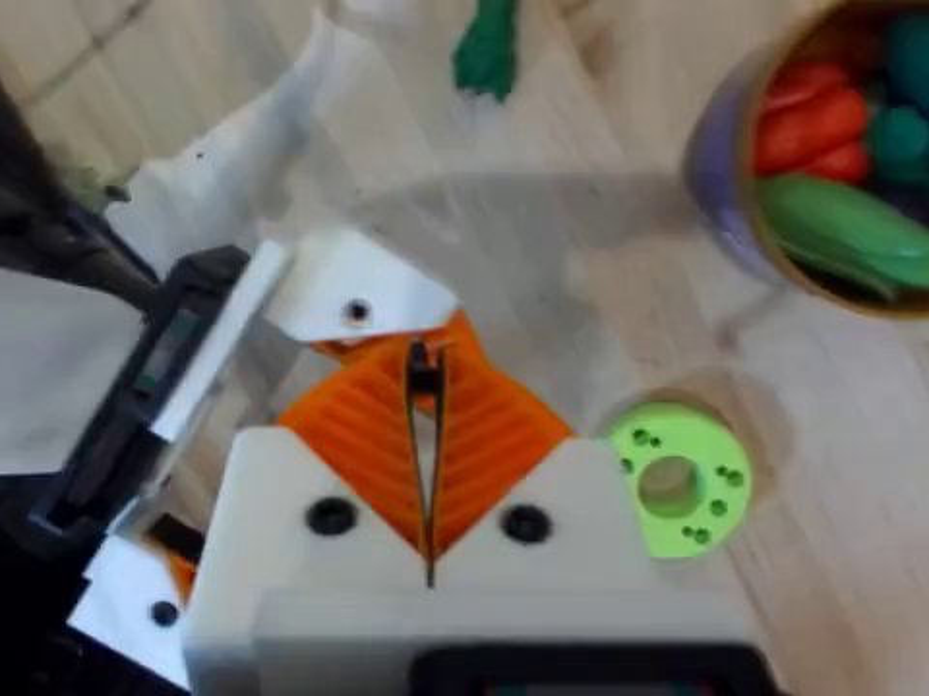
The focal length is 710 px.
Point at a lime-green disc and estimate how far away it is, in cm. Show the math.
Position in the image: (684, 461)
Edges: (660, 402), (713, 545)
Apparent size = sqrt((713 - 660)^2 + (545 - 402)^2) = 153 px
Actual size: about 8.7 cm
Depth = focal length * actual size / apparent size = 710 * 8.7 / 153 = 40.4 cm
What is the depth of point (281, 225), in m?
0.402
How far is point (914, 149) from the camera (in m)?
0.304
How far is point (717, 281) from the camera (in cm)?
39.1
